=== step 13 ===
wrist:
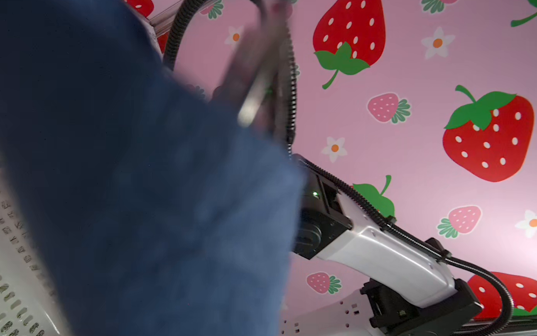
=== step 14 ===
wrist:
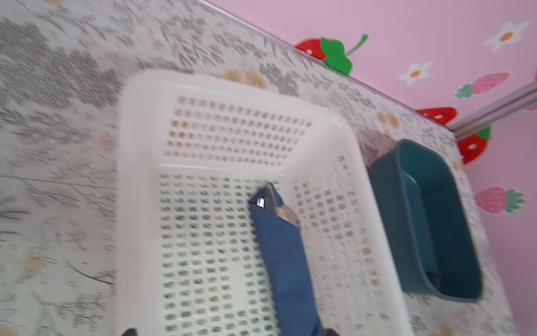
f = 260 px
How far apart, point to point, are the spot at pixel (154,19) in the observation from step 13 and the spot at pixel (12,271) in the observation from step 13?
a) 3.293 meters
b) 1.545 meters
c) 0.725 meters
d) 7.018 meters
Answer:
c
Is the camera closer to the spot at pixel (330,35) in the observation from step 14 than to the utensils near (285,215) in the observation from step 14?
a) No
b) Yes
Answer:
a
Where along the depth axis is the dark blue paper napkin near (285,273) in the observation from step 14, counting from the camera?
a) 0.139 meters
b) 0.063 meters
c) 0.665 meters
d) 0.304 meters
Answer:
d
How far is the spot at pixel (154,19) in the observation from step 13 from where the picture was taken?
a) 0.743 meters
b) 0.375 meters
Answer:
a
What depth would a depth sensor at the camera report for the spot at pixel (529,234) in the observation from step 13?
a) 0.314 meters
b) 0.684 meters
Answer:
b
